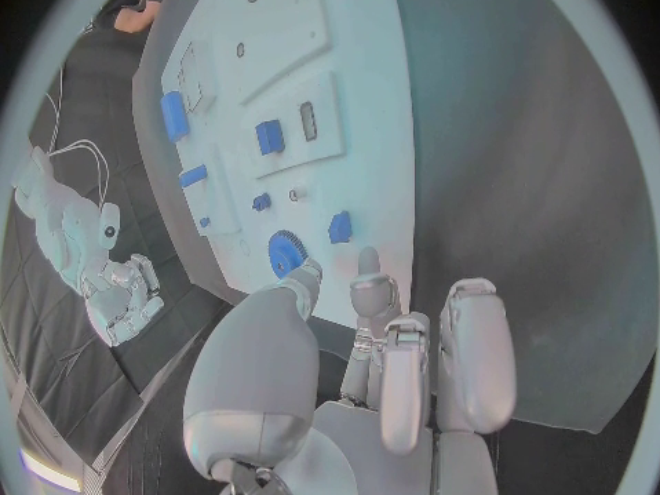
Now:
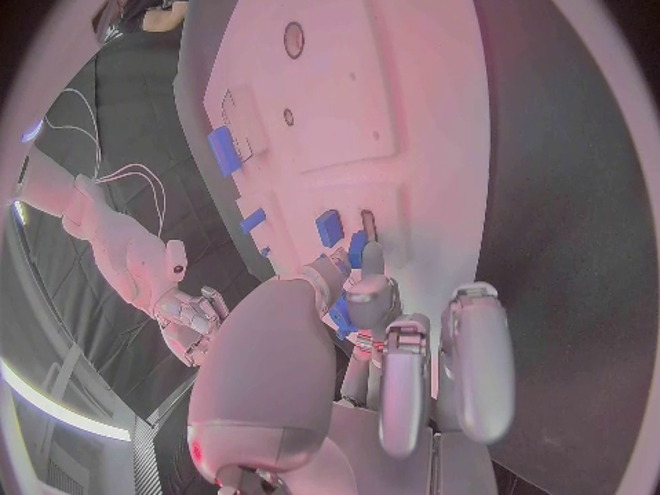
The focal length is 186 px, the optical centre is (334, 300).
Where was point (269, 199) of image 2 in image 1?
[211, 152]
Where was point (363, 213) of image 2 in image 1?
[302, 107]
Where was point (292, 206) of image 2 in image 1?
[234, 148]
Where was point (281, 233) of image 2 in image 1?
[221, 187]
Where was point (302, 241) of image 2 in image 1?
[242, 190]
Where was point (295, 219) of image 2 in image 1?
[236, 164]
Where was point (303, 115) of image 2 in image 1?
[253, 43]
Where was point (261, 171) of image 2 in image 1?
[206, 126]
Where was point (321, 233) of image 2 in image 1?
[261, 140]
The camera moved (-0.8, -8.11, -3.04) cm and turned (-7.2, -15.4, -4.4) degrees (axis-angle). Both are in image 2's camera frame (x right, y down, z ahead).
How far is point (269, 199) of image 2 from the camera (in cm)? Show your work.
In image 1: (211, 152)
Lens distortion: too large to triangulate
Depth ≈ 22.2 cm
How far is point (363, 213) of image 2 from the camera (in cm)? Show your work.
In image 1: (302, 107)
Lens distortion: too large to triangulate
Depth ≈ 13.0 cm
